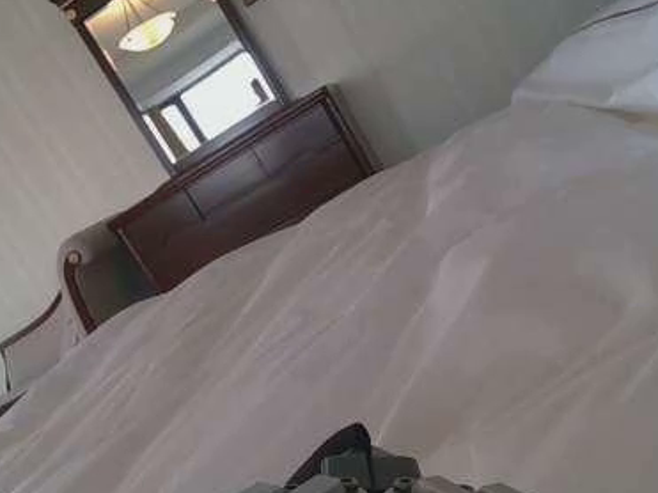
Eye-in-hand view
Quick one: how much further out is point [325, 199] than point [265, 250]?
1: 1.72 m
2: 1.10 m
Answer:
1
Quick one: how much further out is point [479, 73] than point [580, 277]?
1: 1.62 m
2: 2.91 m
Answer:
2
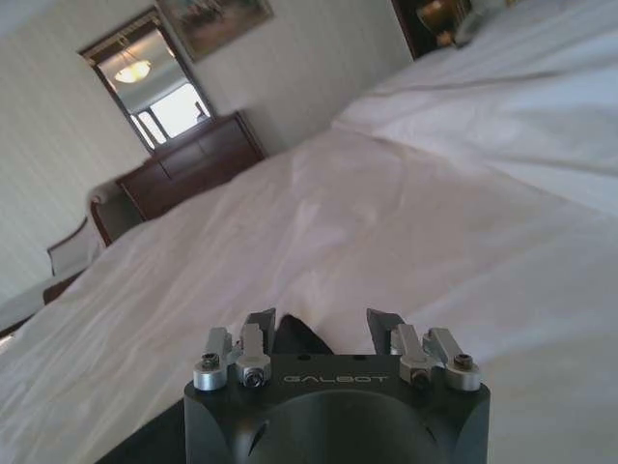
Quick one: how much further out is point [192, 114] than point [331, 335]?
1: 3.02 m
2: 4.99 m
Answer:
1
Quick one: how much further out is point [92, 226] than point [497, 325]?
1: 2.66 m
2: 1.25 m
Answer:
1
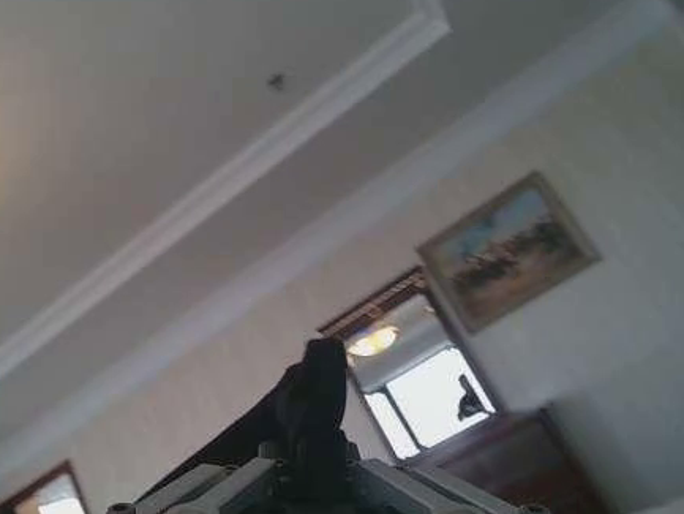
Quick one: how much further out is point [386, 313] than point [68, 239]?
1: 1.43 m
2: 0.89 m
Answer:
2
